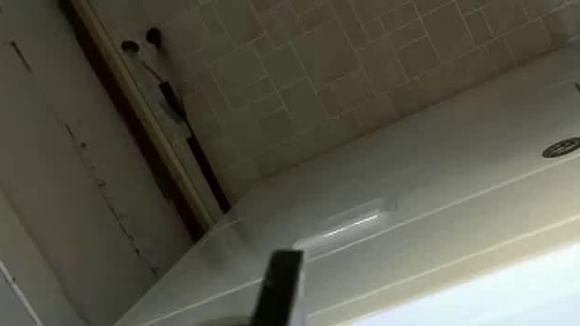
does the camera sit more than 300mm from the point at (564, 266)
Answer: yes
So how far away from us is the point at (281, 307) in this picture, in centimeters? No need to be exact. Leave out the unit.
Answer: 13
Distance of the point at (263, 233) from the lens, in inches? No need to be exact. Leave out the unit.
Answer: 46
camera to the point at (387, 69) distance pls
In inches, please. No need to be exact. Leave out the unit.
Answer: 57
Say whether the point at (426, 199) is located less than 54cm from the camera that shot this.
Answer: no
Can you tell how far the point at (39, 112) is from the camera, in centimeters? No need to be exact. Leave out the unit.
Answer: 133
